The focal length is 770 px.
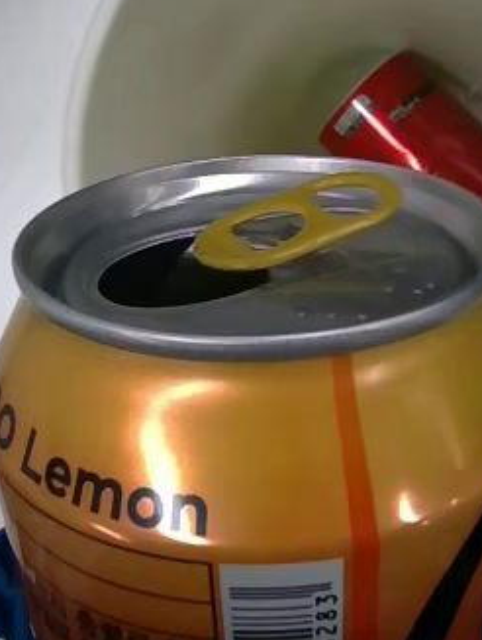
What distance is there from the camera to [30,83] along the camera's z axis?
48.0 cm

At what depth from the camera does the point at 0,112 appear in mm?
485

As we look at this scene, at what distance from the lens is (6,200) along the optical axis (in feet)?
1.594

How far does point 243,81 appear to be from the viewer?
339 millimetres

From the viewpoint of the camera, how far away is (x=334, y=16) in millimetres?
335

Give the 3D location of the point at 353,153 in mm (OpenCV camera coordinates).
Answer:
(55, -82, 373)

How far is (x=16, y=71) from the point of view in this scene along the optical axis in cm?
48.1

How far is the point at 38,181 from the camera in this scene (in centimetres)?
48.1

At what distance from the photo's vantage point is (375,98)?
36.6 cm

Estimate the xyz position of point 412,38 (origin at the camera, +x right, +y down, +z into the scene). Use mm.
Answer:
(85, -141, 371)

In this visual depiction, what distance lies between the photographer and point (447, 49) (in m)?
0.373
